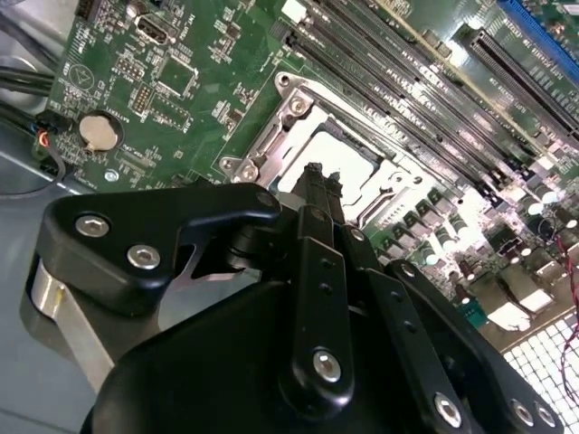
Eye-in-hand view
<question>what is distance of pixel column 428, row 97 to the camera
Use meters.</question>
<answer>0.180 m</answer>
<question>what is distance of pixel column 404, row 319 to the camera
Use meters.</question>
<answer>0.084 m</answer>
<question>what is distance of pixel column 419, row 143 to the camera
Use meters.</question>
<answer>0.193 m</answer>
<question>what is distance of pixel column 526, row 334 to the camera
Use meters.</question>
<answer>0.224 m</answer>
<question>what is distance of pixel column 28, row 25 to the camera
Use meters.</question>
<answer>0.183 m</answer>
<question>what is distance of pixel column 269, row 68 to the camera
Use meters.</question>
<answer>0.176 m</answer>
